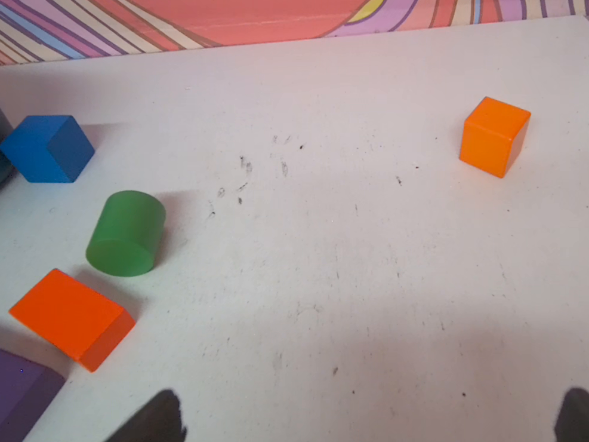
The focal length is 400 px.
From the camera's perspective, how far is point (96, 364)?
0.673ft

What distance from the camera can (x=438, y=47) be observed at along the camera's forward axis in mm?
327

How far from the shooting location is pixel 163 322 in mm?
214

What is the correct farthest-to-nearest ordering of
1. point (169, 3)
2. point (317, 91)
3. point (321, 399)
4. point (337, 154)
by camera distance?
1. point (169, 3)
2. point (317, 91)
3. point (337, 154)
4. point (321, 399)

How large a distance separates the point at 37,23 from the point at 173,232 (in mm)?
309

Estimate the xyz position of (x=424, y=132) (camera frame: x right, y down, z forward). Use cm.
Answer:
(9.0, -5.7, 26.3)

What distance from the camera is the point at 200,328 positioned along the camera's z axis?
0.207 metres

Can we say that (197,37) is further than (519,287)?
Yes

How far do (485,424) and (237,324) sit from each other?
0.382 ft

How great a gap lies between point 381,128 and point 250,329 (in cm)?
15.2

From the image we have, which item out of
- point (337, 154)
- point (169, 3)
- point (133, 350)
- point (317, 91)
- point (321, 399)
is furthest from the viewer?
point (169, 3)

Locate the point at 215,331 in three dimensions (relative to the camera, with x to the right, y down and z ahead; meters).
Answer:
(-0.035, 0.047, 0.205)

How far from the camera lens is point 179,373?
196 mm

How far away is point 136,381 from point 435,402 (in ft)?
0.426

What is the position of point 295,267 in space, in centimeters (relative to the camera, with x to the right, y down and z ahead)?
(0.2, 2.2, 21.7)

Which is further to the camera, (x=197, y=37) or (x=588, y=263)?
(x=197, y=37)

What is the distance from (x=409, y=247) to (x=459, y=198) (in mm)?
45

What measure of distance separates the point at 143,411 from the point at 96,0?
413 mm

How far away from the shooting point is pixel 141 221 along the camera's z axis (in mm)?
223

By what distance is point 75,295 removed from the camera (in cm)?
21.7

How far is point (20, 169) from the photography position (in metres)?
0.288

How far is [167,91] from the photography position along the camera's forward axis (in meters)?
0.343

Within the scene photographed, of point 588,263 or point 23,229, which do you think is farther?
point 23,229
